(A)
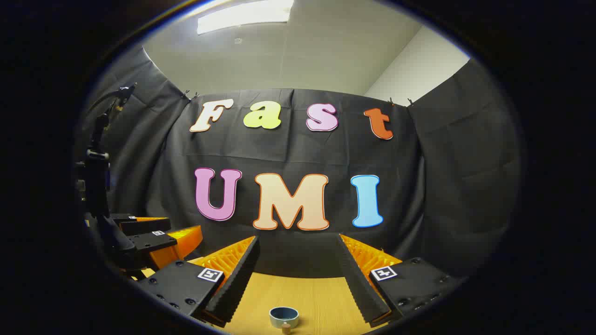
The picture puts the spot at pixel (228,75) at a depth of 198.2 centimetres.
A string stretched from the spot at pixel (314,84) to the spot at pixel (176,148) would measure 300.2 centimetres.
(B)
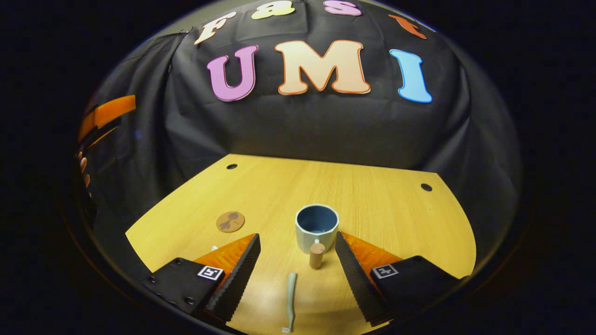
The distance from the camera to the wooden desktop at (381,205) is 39.0 centimetres.
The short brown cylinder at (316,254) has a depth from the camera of 18.6 centimetres.
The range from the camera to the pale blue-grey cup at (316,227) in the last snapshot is 30.8 centimetres.
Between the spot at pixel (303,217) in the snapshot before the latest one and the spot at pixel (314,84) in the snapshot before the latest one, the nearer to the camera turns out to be the spot at pixel (303,217) in the snapshot before the latest one.
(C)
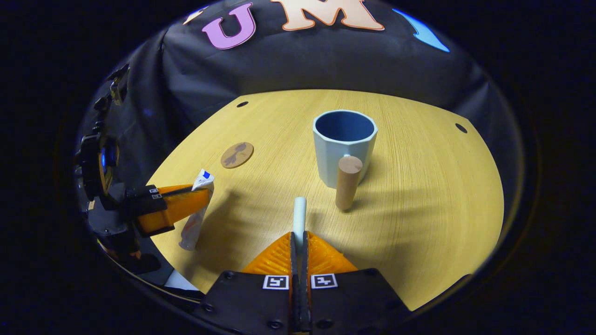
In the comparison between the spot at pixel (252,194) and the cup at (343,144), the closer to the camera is the cup at (343,144).
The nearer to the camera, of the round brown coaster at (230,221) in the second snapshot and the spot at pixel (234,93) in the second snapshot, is the round brown coaster at (230,221) in the second snapshot.
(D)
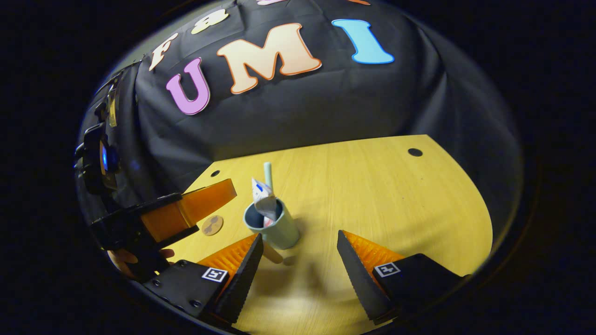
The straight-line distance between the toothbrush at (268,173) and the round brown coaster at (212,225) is 28.5 centimetres.
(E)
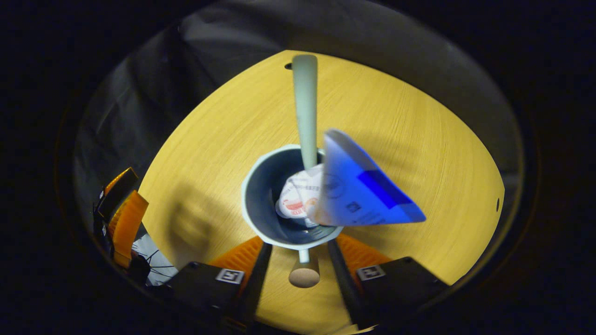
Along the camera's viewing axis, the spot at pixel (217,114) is 34.6 centimetres out.
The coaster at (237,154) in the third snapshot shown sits 31.8 centimetres from the camera.
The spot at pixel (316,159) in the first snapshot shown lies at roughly 81.0 centimetres from the camera.
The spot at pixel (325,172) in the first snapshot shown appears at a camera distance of 77.7 centimetres.
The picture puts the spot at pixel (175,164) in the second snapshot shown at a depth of 66.8 centimetres.
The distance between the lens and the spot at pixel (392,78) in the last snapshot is 27.5 centimetres.
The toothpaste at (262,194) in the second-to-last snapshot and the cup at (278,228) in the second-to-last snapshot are 6.7 centimetres apart.
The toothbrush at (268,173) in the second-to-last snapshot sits 24.9 centimetres from the camera.
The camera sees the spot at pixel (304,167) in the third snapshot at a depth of 26.1 centimetres.
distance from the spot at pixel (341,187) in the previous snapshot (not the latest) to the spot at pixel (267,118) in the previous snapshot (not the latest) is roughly 43.0 centimetres
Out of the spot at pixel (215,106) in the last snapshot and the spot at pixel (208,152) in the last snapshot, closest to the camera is the spot at pixel (208,152) in the last snapshot.
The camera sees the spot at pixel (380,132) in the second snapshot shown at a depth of 53.5 centimetres.
